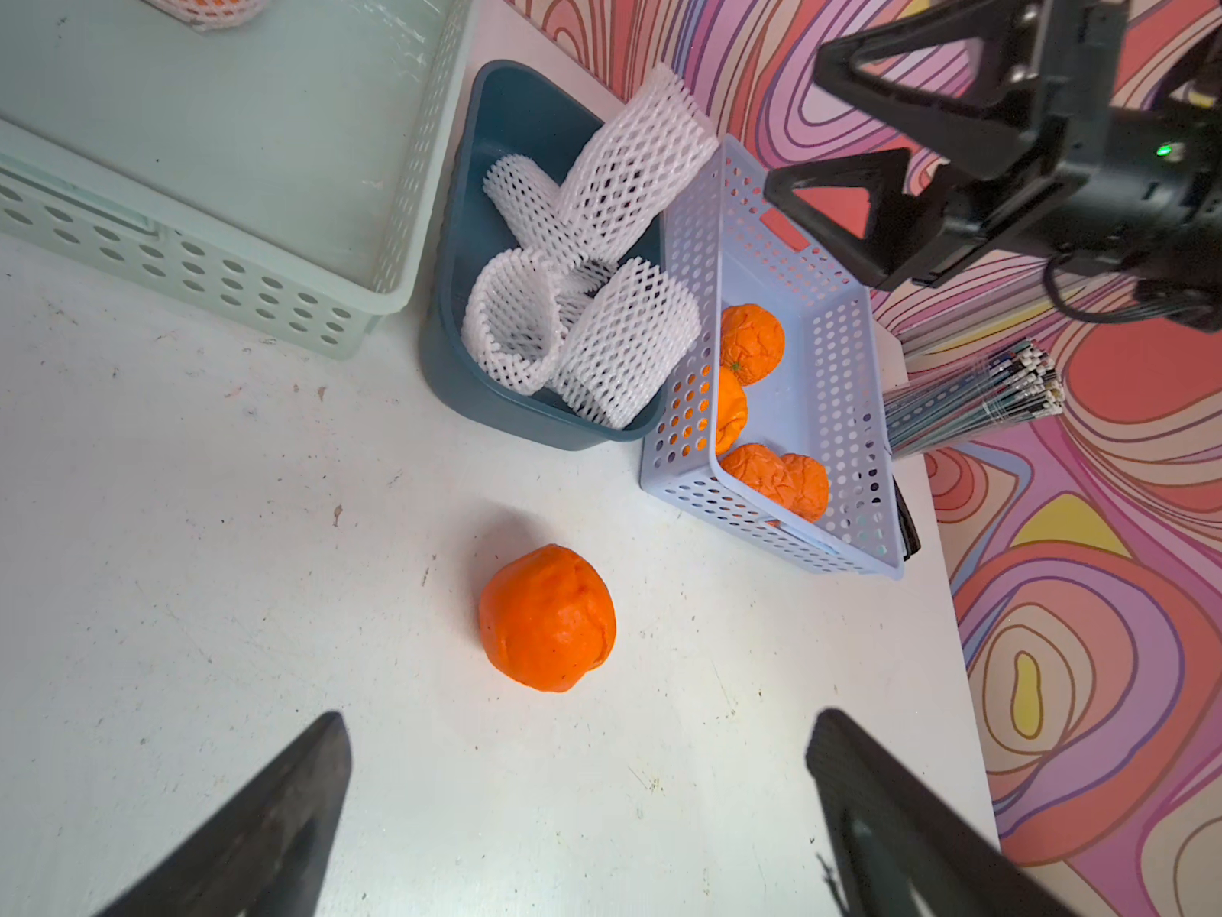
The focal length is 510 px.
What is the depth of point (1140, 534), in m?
0.598
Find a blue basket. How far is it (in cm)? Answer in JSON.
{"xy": [819, 403], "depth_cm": 58.7}
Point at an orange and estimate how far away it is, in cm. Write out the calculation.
Pixel: (549, 625)
Edge pixels: (492, 663), (600, 577)
Span in pixels = sqrt((600 - 492)**2 + (663 - 577)**2) = 138 px
Actual span ~ 6.9 cm
Depth = focal length * actual span / span in pixels = 510 * 6.9 / 138 = 25.5 cm
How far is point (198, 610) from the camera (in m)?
0.223
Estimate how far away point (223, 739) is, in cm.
21.6
